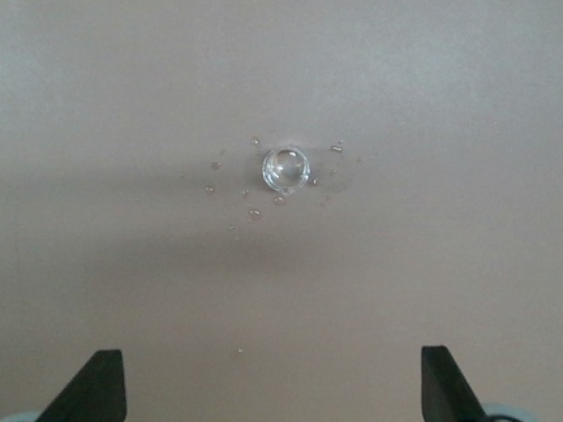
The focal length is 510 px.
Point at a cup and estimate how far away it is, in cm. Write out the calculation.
Pixel: (284, 169)
Edge pixels: (269, 186), (303, 152)
Span in pixels = sqrt((303 - 269)**2 + (186 - 152)**2) = 48 px
True span ~ 5.8 cm
Depth = focal length * true span / span in pixels = 510 * 5.8 / 48 = 61.6 cm
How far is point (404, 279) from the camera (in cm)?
62.4
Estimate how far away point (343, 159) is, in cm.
60.7
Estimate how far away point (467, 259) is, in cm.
62.0
